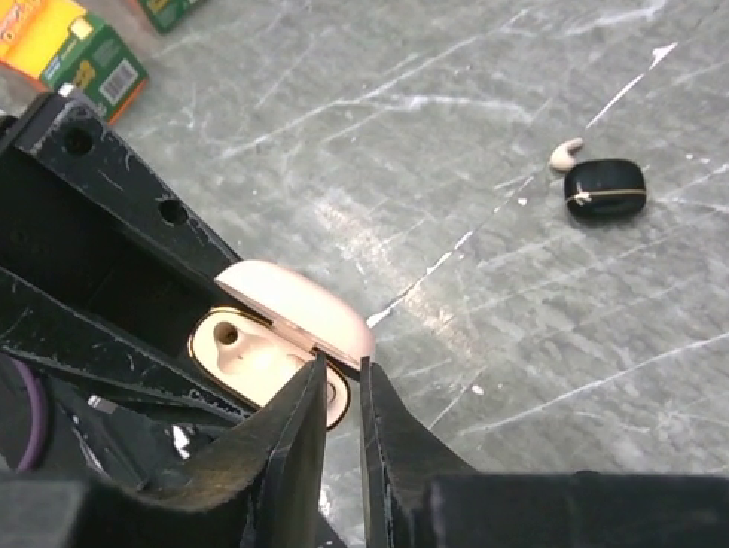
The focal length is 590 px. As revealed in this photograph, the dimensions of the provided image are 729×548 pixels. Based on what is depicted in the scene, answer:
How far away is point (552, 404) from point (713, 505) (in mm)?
371

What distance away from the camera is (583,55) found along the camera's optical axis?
0.47 metres

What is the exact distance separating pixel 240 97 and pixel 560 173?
0.27m

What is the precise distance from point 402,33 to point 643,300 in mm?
291

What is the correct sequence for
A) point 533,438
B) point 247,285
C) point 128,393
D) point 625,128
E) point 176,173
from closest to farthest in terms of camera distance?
point 247,285, point 128,393, point 533,438, point 625,128, point 176,173

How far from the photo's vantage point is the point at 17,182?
0.552 feet

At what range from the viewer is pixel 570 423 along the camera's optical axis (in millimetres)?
375

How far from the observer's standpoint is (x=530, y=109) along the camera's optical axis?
1.500ft

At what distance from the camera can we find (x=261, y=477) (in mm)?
76

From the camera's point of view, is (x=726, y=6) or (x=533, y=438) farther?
(x=726, y=6)

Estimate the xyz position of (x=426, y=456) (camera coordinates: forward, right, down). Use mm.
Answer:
(85, 9, 27)

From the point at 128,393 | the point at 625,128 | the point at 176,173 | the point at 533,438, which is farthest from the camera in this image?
the point at 176,173

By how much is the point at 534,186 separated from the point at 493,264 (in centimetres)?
6.8

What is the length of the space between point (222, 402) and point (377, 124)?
0.34 meters

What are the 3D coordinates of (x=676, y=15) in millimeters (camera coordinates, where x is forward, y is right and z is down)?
(462, 242, -201)

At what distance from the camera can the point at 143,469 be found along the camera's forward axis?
41.3cm

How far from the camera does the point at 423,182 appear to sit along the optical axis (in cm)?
45.3

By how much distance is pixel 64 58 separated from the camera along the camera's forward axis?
0.47 m

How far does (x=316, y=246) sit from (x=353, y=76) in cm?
15.4

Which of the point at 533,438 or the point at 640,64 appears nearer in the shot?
the point at 533,438

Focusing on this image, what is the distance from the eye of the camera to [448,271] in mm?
425

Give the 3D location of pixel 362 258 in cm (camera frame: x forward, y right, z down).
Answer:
(44.0, -0.2, -1.1)

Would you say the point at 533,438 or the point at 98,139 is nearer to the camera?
the point at 98,139
